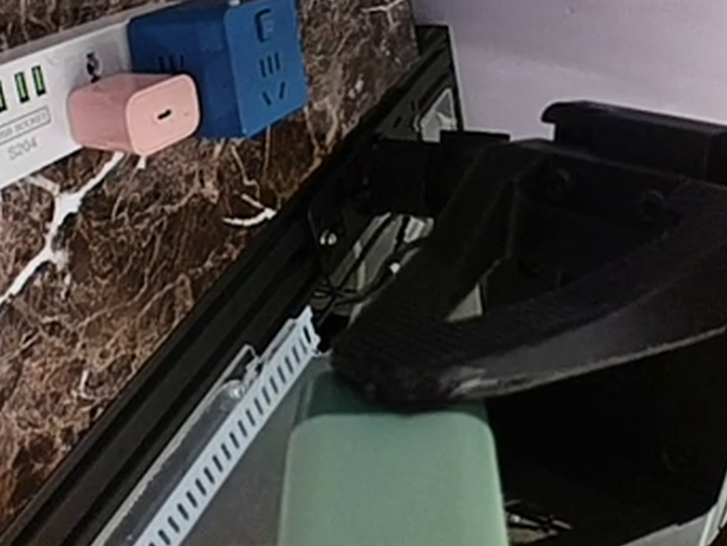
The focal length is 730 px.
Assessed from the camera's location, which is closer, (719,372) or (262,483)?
(719,372)

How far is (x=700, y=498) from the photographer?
0.140 meters

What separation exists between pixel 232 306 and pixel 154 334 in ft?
0.248

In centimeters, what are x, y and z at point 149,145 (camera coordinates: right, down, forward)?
(-9.0, -5.2, 29.3)

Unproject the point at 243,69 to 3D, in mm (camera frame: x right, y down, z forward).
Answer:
(-53, -88, 307)

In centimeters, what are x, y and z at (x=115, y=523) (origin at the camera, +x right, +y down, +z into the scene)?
(-14.6, 15.0, 40.1)

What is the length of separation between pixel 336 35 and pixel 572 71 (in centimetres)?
28.0

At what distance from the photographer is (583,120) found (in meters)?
0.155

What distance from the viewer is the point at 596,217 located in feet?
0.446

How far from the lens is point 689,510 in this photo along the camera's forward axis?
0.138 metres

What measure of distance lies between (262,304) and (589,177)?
0.394 meters

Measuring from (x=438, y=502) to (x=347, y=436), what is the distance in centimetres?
1.6

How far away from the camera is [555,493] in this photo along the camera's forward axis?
5.74 inches

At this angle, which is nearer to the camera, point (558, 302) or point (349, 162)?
point (558, 302)

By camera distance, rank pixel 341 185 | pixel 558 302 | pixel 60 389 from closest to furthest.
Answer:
pixel 558 302, pixel 60 389, pixel 341 185

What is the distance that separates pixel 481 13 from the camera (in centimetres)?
69.7

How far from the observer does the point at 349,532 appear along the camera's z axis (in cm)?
7.6

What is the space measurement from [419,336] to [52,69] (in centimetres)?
25.2

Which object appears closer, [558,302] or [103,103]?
[558,302]

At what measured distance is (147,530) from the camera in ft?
1.405

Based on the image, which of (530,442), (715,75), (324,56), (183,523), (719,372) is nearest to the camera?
(719,372)

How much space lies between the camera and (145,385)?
416 millimetres

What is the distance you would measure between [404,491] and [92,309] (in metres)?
0.326
